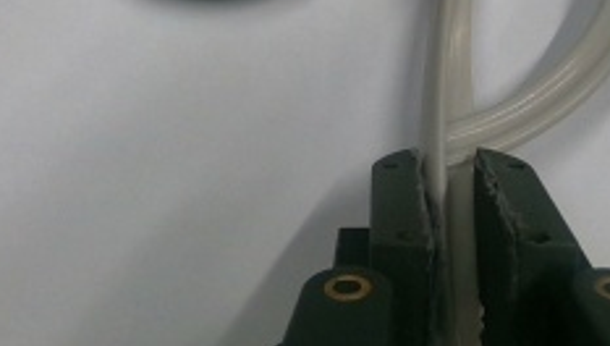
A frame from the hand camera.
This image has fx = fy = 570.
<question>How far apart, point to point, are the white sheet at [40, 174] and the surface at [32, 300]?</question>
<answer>0.025 metres</answer>
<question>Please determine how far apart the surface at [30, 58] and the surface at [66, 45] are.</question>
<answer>0.008 metres</answer>
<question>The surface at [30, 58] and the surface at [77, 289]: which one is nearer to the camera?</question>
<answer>the surface at [77, 289]</answer>
